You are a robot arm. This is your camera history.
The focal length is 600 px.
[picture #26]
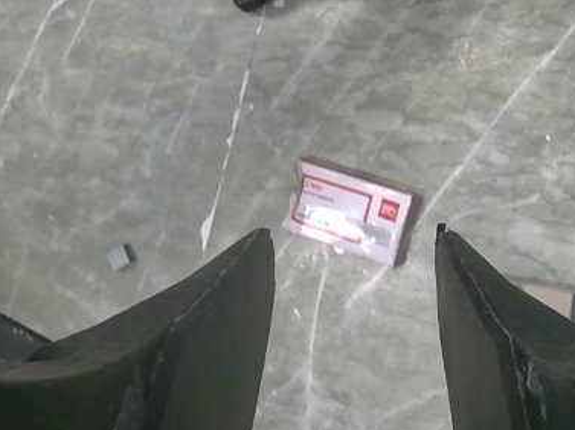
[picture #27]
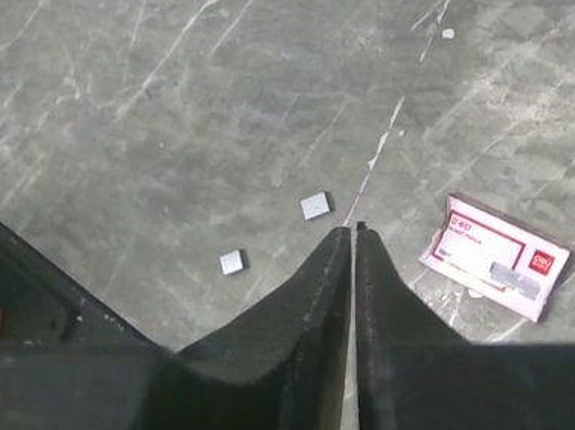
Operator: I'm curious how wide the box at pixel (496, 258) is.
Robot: approx. 41 mm
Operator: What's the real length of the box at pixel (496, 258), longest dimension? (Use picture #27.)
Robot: approx. 63 mm
